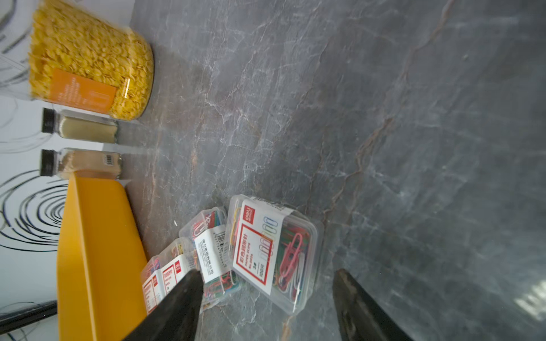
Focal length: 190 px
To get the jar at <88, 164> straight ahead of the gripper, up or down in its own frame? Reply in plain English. In the gripper's own frame, pointing straight at the jar at <88, 164> requires the gripper to move down.
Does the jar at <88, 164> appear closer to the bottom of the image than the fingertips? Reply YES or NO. NO.
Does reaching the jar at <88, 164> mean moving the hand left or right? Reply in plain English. To reach the jar at <88, 164>, the hand has to go left.
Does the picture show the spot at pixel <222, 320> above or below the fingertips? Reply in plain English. The spot at pixel <222, 320> appears below the fingertips in the picture.
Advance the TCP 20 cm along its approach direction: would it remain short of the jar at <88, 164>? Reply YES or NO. YES.
